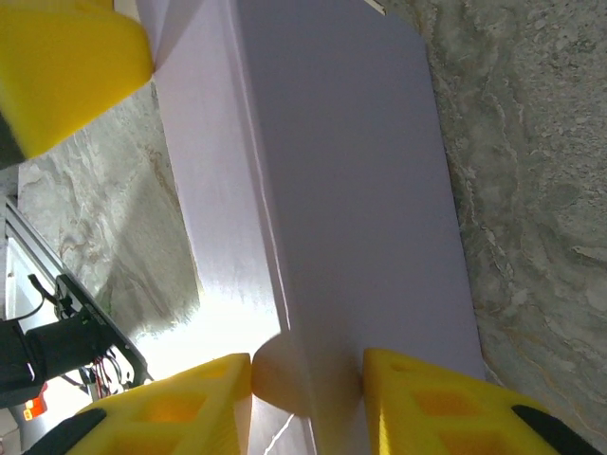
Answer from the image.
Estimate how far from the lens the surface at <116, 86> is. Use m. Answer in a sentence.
The camera is separated from the surface at <116, 86> by 0.095 metres.
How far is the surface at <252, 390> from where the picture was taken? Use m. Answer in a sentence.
From the viewpoint of this photo, the surface at <252, 390> is 0.093 metres away.
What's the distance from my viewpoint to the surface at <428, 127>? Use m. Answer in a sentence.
Seen from the camera, the surface at <428, 127> lies at a depth of 0.175 metres.
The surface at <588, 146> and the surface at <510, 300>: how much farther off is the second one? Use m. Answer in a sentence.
The camera's distance to the surface at <510, 300> is greater than its distance to the surface at <588, 146> by 0.026 metres.
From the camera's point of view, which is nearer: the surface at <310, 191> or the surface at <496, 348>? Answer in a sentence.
Weighing the surface at <310, 191> against the surface at <496, 348> for camera distance, the nearer is the surface at <310, 191>.
